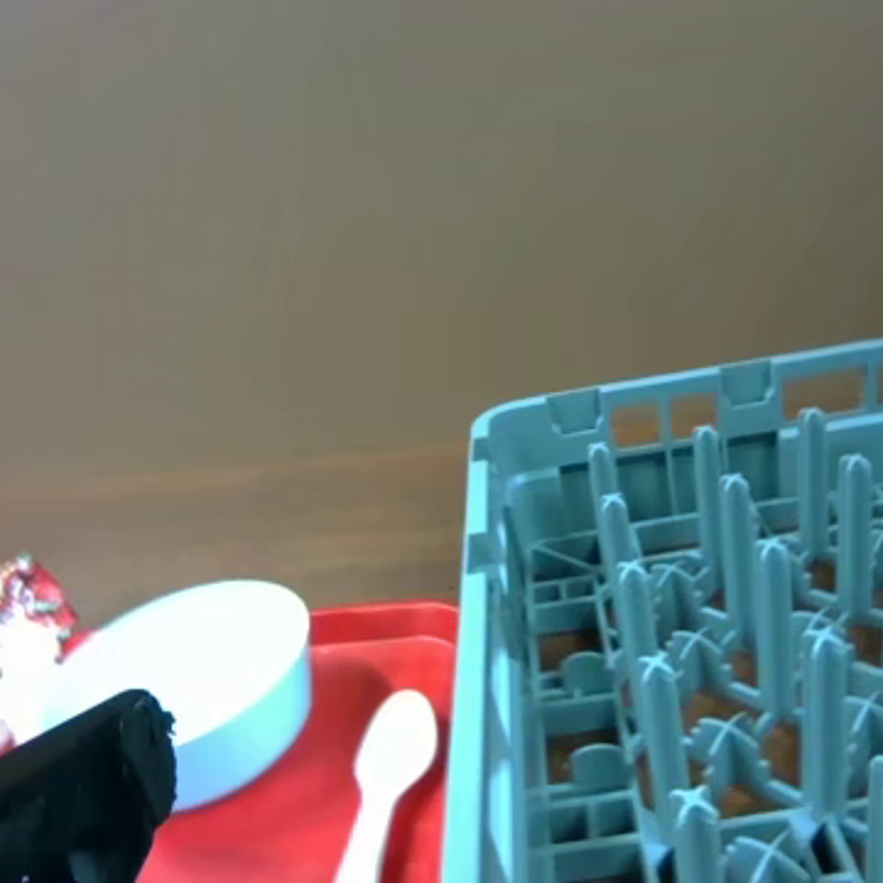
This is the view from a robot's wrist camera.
Prompt: If you faced the camera, which of your ears, right or left, would be nearer to the large red serving tray at (268, 835)?
Response: Right.

Prompt: Would panning the wrist camera slightly left bring the large red serving tray at (268, 835) nearer the image centre?
Response: Yes.

